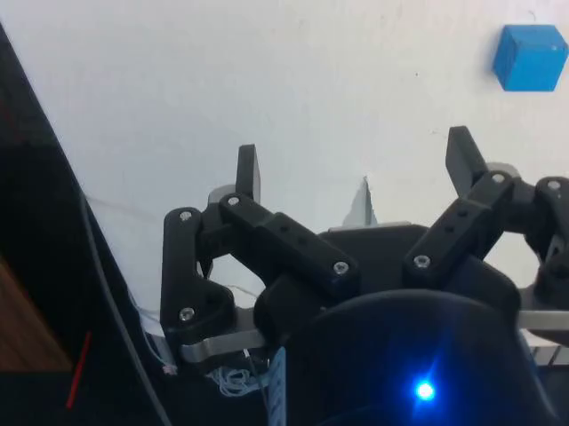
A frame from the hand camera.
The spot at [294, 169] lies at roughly 69.1 centimeters from the camera.
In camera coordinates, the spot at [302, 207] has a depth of 73.9 centimeters.
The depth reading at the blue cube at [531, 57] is 52.0 centimeters.
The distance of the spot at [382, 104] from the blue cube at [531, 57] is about 15.9 centimeters.
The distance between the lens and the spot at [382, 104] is 61.8 centimeters.
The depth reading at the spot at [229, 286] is 86.3 centimeters.
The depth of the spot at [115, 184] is 71.6 centimeters.
